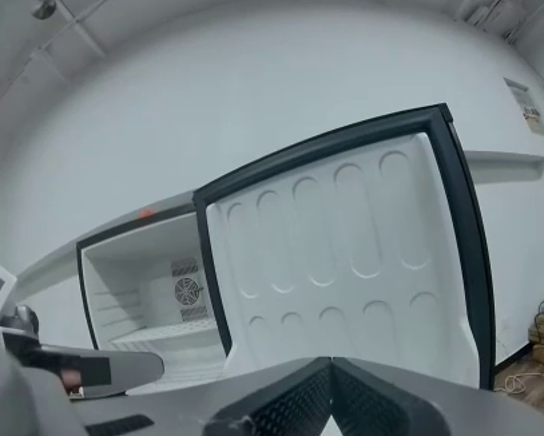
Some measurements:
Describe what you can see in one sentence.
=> A small fridge stands open and looks mostly empty, with its white, dark-edged door swung out in front of a plain white wall and gripper parts along the bottom of the view.
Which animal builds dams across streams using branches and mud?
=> Beavers build dams from branches and mud.
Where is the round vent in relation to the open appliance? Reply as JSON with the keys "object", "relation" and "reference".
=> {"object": "round vent", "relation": "in", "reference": "open appliance"}
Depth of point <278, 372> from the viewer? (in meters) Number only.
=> 0.078
